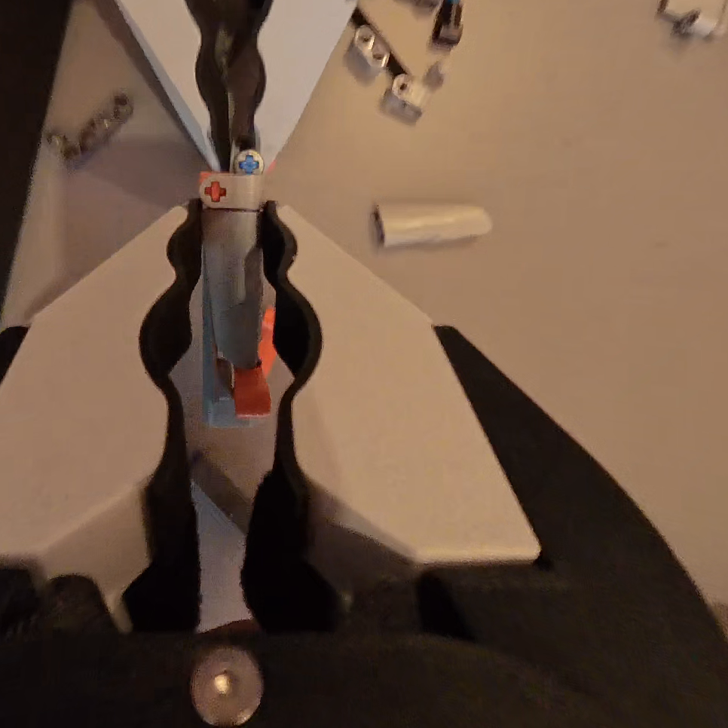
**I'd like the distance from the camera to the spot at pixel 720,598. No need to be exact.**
25 centimetres

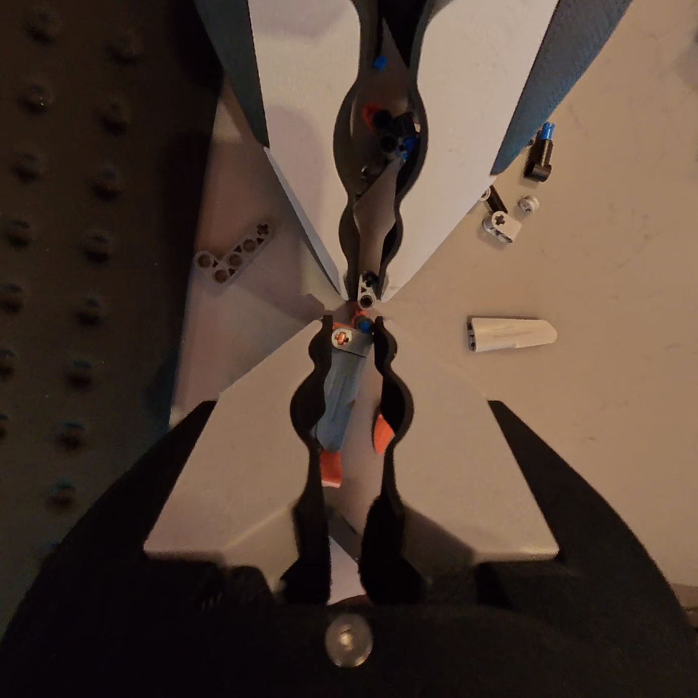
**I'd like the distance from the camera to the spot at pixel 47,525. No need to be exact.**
14 centimetres

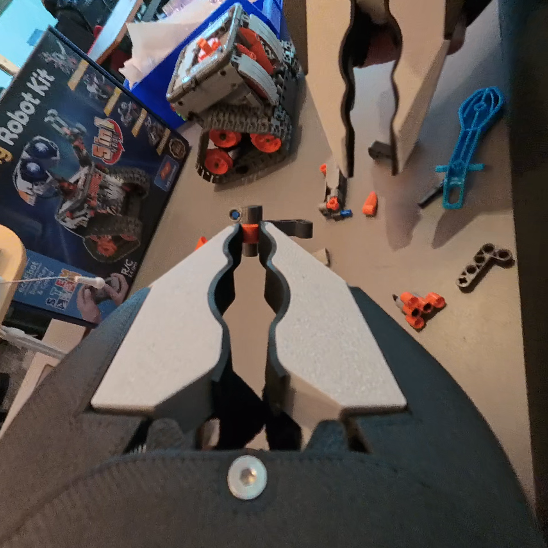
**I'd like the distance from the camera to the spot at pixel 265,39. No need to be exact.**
32 centimetres

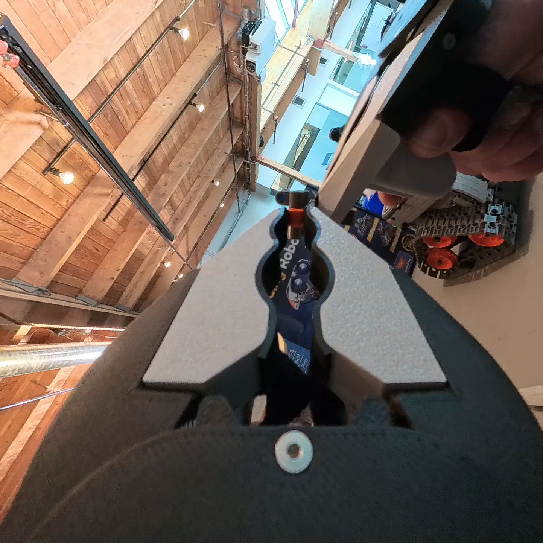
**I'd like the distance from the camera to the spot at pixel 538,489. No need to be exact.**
5 centimetres

